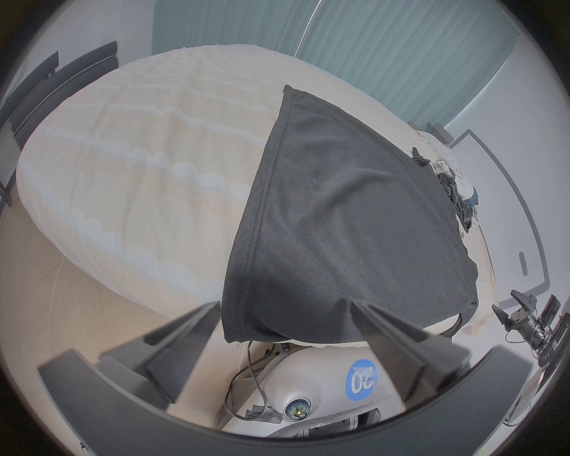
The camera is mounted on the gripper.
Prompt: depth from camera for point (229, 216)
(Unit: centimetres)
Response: approx. 10.8 centimeters

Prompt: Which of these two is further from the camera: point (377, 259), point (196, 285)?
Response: point (377, 259)

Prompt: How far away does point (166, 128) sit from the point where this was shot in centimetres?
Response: approx. 12.0 centimeters

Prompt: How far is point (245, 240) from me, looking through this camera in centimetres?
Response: approx. 10.3 centimeters

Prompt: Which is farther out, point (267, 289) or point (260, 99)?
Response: point (260, 99)

